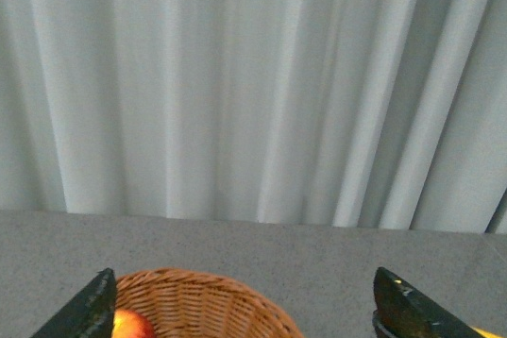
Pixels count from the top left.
In the pointing direction, the distance still to close between the jaws and the apple basket @ (x=208, y=310) is 18.7 centimetres.
I need to move sideways to line up with the apple basket @ (x=208, y=310), and the move is 0.5 centimetres to the left.
